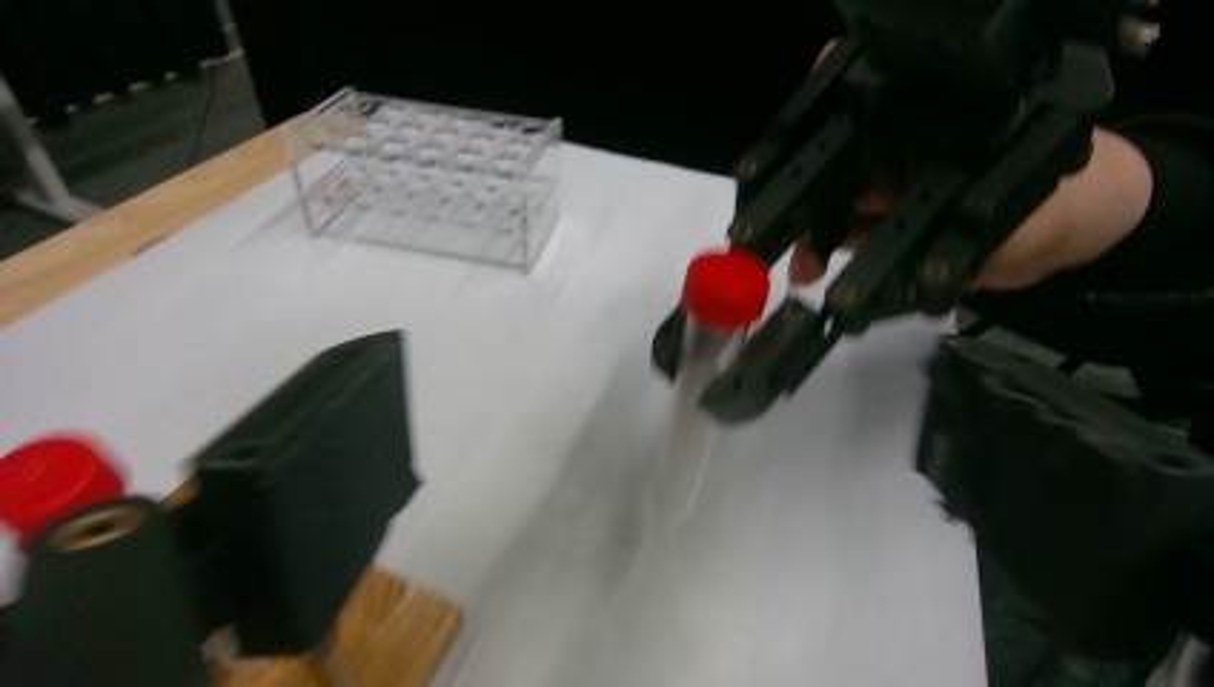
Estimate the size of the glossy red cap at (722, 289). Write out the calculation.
Real span ≈ 2.1 cm
Edges: (685, 289), (768, 289)
Apparent span = 768 − 685 = 83 px
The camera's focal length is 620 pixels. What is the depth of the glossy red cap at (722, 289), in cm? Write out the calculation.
Distance = focal length × real span ÷ apparent span = 620 × 2.1 ÷ 83 = 15.7 cm
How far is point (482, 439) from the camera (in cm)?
30.3
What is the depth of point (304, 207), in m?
0.40
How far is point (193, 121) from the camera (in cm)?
191.7
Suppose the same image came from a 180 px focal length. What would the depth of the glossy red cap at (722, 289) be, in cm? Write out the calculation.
Distance = focal length × real span ÷ apparent span = 180 × 2.1 ÷ 83 = 4.6 cm
